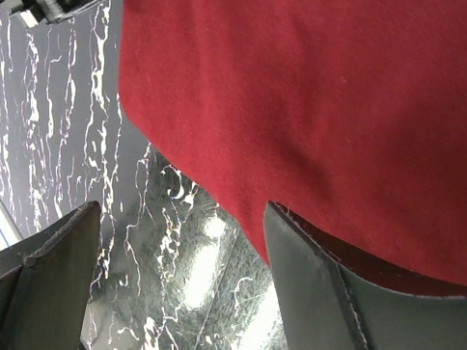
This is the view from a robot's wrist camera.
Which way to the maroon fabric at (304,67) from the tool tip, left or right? Right
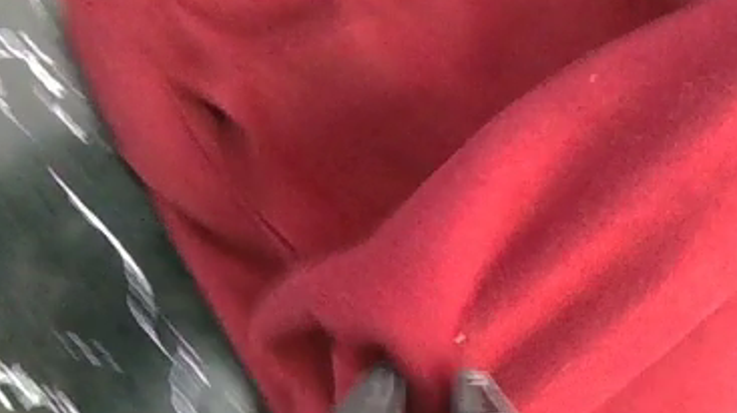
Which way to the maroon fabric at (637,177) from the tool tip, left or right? Right
